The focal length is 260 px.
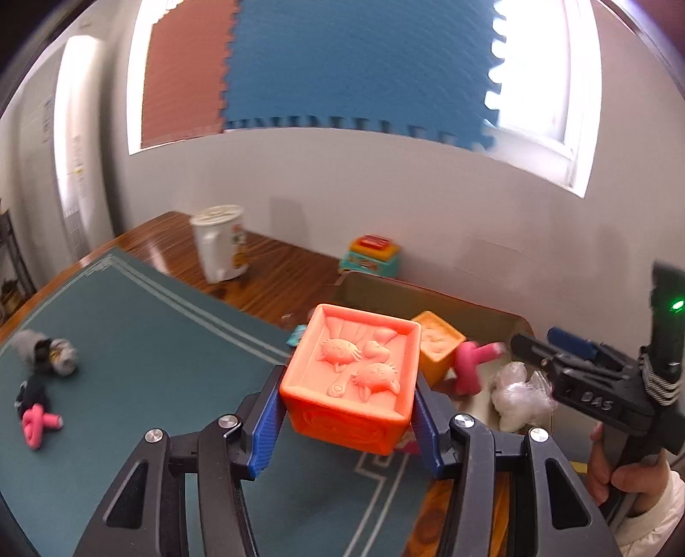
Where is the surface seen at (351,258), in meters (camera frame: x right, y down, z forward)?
(0.008, -0.065, 0.392)

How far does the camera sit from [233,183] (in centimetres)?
49.7

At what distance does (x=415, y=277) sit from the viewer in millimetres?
406

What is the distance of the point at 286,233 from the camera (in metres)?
0.495

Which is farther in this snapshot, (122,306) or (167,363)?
(122,306)

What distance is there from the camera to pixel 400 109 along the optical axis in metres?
0.307

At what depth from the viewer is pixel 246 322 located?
0.317m

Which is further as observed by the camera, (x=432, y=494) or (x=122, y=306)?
(x=122, y=306)

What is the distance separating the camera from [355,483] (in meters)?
0.179

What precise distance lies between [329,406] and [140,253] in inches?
23.90

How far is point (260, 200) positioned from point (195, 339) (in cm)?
31.8

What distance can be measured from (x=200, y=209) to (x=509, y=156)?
70.6cm

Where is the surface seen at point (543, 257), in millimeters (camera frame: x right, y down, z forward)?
(268, -59, 280)

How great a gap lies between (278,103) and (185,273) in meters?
0.361

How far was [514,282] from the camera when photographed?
12.67 inches

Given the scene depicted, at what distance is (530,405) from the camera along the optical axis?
0.182 metres

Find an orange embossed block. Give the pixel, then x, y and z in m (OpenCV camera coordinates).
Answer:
(355, 373), at (0.004, 0.028, 0.102)

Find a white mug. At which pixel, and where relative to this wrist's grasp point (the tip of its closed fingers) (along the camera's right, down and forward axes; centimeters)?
[221,244], offset (-18.1, -11.7, 21.5)

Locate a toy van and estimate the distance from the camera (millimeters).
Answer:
(370, 257), 375 millimeters

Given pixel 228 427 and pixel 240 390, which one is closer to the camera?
pixel 228 427
